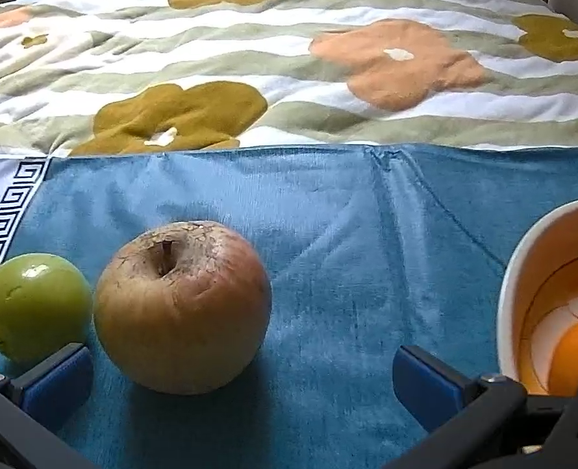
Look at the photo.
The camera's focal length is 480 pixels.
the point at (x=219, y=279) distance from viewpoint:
7 inches
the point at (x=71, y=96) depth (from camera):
29 inches
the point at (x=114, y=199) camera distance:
11 inches
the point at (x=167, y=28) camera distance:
35 inches
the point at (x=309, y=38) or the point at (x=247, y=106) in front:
the point at (x=247, y=106)
